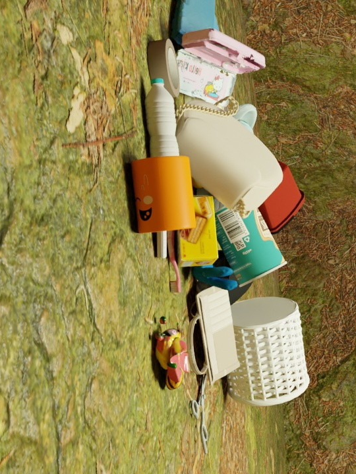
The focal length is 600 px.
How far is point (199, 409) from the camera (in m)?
1.07
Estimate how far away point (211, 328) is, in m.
1.06
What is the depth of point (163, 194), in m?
0.79
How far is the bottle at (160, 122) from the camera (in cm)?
91.3
